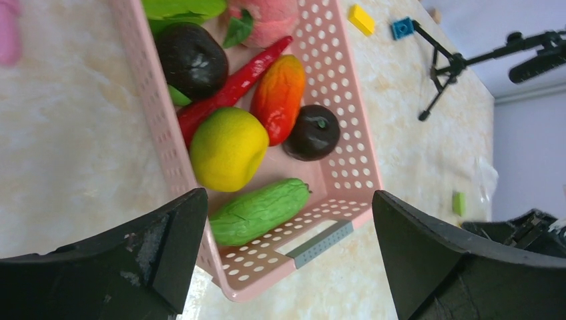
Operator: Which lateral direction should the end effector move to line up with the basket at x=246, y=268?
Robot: left
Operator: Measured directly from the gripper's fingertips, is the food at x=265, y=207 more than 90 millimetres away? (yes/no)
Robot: yes
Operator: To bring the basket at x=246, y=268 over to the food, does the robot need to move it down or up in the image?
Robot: up
